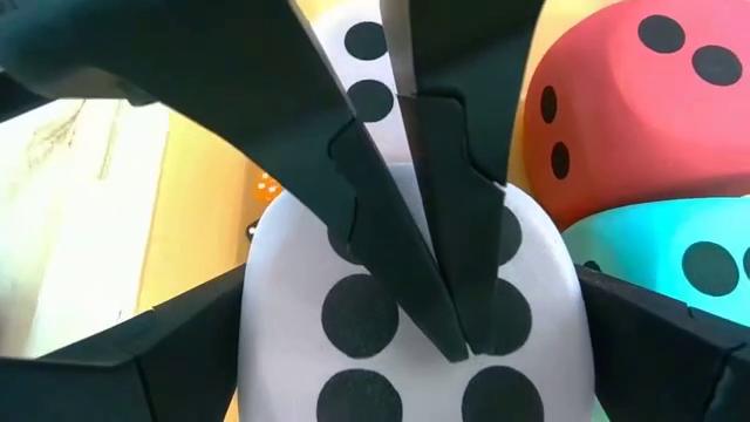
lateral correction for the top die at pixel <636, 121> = Right.
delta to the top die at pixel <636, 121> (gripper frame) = 8.3 cm to the right, 4.1 cm up and 4.2 cm forward.
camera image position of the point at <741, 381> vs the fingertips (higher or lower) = Lower.
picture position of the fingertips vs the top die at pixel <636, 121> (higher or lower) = Lower.
